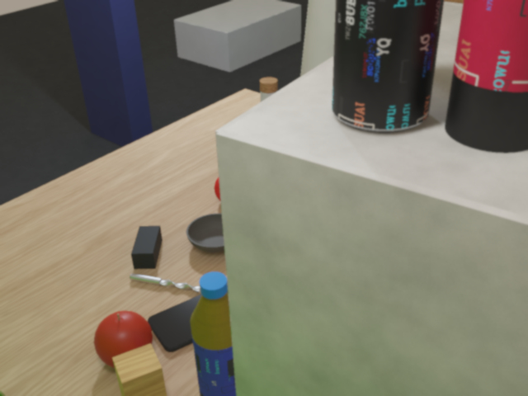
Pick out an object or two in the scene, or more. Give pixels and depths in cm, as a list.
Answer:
- bowl (207, 233): 102.3 cm
- block (139, 373): 69.1 cm

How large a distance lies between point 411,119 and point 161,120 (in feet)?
9.261

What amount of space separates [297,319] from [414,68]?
19.6cm

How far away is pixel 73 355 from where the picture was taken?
2.639 ft

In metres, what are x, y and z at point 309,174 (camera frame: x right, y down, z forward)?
(0.028, -0.014, 0.365)

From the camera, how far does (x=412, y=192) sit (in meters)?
0.329

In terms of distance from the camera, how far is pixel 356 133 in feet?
1.281

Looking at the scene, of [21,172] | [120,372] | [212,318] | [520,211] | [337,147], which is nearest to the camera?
[520,211]

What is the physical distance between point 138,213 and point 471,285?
0.829m

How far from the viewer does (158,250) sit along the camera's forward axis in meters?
0.982

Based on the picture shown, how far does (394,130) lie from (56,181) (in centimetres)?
95.2

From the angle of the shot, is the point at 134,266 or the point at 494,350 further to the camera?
the point at 134,266

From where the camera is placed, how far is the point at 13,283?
934 mm

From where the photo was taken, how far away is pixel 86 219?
1076 mm

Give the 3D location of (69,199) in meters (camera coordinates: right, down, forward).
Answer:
(-0.371, 0.002, 1.136)

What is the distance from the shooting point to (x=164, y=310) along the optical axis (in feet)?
2.826

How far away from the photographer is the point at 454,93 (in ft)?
1.212

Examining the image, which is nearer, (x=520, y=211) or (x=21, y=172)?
(x=520, y=211)
